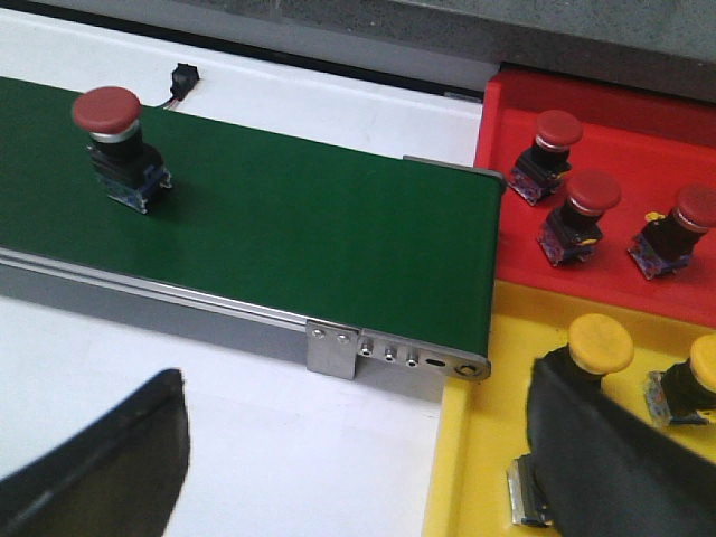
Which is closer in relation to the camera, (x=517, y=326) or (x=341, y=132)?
(x=517, y=326)

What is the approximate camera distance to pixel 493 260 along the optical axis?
0.369 meters

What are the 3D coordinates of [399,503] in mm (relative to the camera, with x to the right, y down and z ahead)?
(28, 152, 339)

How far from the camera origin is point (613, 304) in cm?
39.4

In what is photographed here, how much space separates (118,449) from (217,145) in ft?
1.161

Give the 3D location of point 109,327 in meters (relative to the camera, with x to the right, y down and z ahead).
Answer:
(-0.176, 0.051, 0.398)

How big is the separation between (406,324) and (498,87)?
30.1 cm

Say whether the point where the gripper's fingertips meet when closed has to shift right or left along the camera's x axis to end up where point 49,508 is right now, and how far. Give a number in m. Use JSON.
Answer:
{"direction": "left", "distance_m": 0.040}

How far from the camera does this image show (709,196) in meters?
0.394

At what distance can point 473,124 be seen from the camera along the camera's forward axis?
0.545 meters

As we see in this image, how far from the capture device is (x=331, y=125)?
53.4cm

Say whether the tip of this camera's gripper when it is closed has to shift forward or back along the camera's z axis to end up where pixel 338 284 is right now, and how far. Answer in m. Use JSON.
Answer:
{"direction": "forward", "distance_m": 0.232}

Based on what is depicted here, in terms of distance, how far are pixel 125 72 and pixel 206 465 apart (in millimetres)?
411

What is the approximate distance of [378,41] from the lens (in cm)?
54.2

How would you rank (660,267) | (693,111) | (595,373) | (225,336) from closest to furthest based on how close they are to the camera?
1. (595,373)
2. (225,336)
3. (660,267)
4. (693,111)

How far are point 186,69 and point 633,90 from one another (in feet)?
1.415

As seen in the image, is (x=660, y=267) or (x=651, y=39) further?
(x=651, y=39)

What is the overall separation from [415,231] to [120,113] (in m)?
0.197

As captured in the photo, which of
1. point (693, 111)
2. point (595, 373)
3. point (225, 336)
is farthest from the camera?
point (693, 111)

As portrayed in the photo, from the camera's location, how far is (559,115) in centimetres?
43.8

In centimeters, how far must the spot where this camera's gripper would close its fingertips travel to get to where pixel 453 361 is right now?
21.9

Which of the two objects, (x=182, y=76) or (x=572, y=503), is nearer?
(x=572, y=503)

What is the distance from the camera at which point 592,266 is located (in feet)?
1.473

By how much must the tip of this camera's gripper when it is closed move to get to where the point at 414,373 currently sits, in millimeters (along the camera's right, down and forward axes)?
(39, 51, 273)

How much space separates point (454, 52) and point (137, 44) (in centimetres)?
33.5

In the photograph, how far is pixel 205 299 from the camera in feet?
1.118

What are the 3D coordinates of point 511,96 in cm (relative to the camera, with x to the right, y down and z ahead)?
(15.5, -15.7, 54.6)
